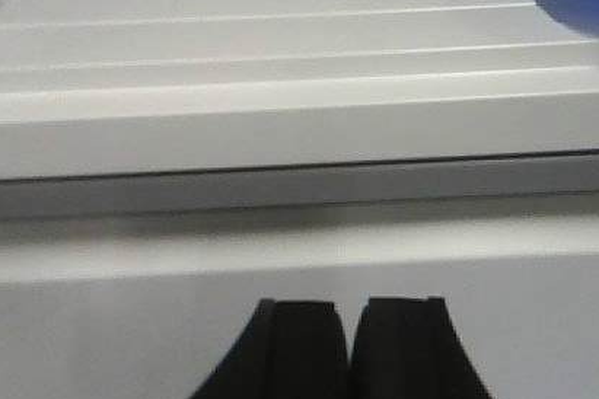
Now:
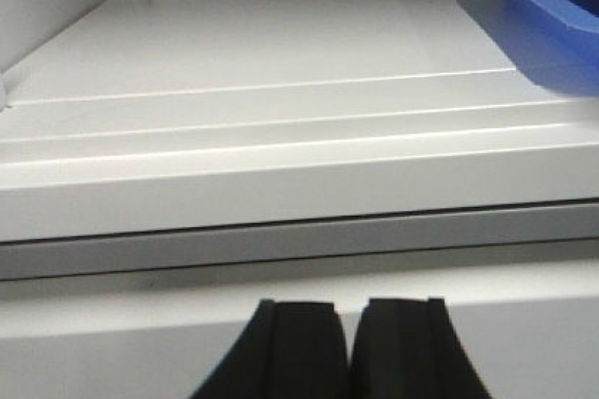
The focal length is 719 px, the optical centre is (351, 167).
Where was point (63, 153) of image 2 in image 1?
[44, 87]
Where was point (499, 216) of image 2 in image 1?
[512, 165]
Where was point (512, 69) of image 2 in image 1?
[531, 3]
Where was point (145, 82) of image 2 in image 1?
[134, 8]
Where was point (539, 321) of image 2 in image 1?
[549, 275]
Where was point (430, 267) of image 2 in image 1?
[436, 217]
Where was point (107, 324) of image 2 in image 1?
[94, 268]
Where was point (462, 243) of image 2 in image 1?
[472, 194]
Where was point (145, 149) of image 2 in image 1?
[133, 84]
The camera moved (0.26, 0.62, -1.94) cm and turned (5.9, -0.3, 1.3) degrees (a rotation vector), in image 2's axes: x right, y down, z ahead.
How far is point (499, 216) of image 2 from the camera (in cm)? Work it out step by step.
In image 1: (512, 165)
Lens distortion: small
Corrected for the turn = (512, 165) rotated by (-5.9, 0.3, -1.3) degrees = (517, 236)
Shift in y = 236 − 216 = 20 px
Pixels from centre = 236 − 167 = 69 px
Depth = (focal length × move down − pixels from centre × move ahead) ÷ shift = (719 × 0.62 − 69 × (-1.94)) ÷ 20 = (445.78 − (-133.86)) ÷ 20 = 579.64 ÷ 20 = 29.0 cm
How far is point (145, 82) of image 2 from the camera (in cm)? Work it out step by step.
In image 1: (134, 8)
Lens distortion: small
Corrected for the turn = (134, 8) rotated by (-5.9, 0.3, -1.3) degrees = (139, 89)
Shift in y = 89 − 82 = 7 px, too small to triangulate
Estimated depth ≈ 36.6 cm
